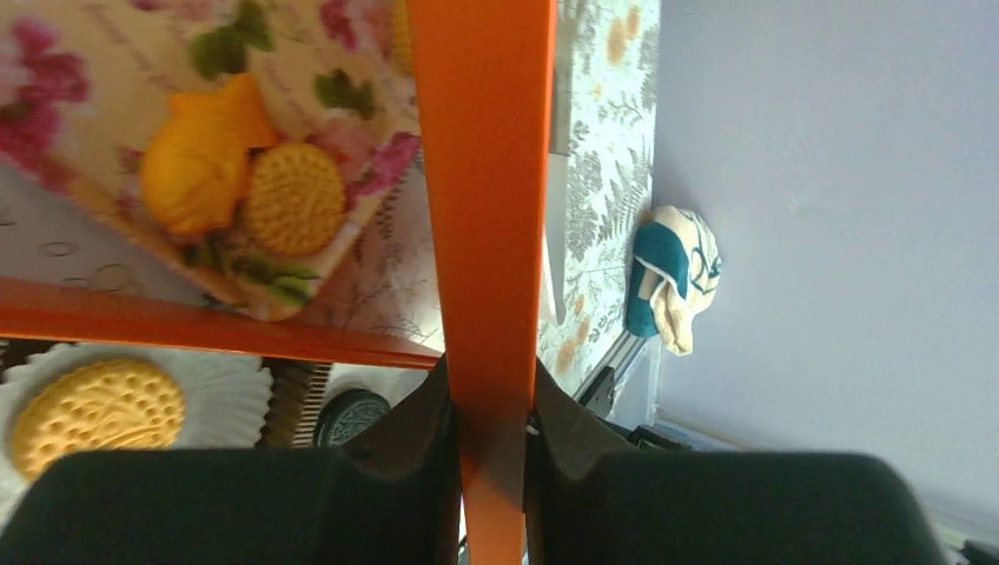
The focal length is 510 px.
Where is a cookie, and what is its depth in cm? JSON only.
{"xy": [292, 208], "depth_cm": 21.5}
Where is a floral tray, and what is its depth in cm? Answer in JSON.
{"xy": [98, 58], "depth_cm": 15.7}
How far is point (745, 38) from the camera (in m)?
0.55
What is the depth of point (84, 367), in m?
0.17
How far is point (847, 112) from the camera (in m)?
0.54
